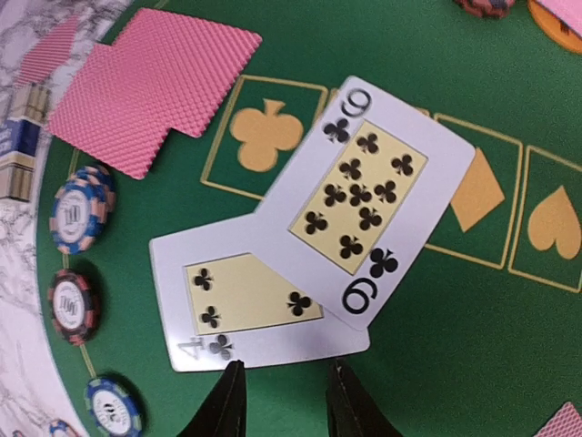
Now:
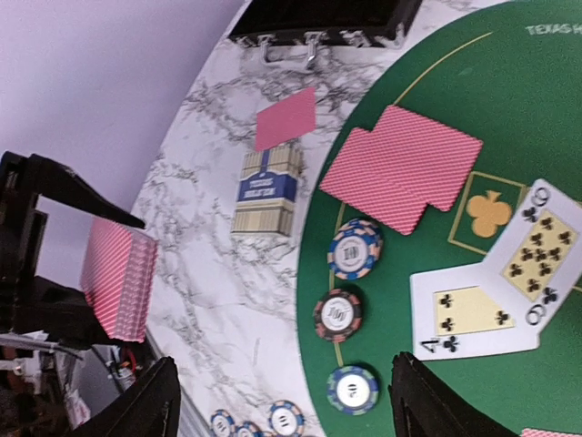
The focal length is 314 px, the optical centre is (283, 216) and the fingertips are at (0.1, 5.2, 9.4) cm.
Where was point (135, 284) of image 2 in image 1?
out of view
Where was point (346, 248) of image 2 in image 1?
[66, 209]
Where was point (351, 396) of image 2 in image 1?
[112, 420]
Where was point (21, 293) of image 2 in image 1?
out of view
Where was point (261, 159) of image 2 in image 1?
[7, 107]
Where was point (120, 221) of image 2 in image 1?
out of view
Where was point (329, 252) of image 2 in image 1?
[51, 217]
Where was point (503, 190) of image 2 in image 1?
[291, 97]
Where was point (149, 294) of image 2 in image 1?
out of view
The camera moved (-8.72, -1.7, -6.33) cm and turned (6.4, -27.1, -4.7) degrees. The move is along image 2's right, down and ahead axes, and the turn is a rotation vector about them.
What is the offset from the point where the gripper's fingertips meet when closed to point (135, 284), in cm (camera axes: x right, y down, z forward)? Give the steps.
Same point in image 1: out of view, so can't triangulate
Estimated depth ≈ 15.4 cm
Right of the camera ≈ -8.0 cm
Down from the camera ≈ 3.7 cm
Offset = (right, down, depth) - fingertips = (-8.0, 3.7, 15.4) - (0.1, 5.2, 9.4) = (-8.1, -1.5, 6.0) cm
If I closed now, would that point be between the fingertips? no
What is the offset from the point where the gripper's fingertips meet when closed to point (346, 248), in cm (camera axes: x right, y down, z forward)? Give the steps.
Same point in image 1: (66, 209)
Lens distortion: too large to triangulate
Estimated depth ≈ 24.0 cm
Right of the camera = (x - centre x) × depth / focal length = (346 - 283) × 24.0 / 314 = 4.8 cm
Down from the camera = (y - centre y) × depth / focal length = (248 - 216) × 24.0 / 314 = 2.4 cm
Offset = (right, down, depth) - fingertips = (4.8, 2.4, 24.0) - (0.1, 5.2, 9.4) = (4.7, -2.8, 14.6) cm
If I closed now, would that point be between the fingertips? no
